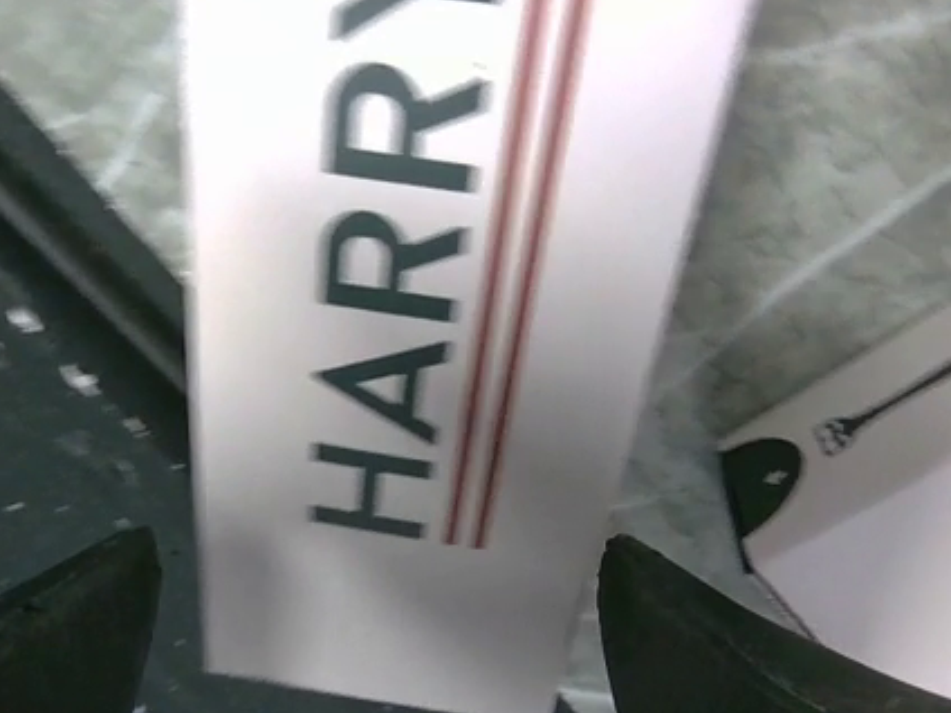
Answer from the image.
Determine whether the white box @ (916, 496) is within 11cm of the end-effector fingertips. yes
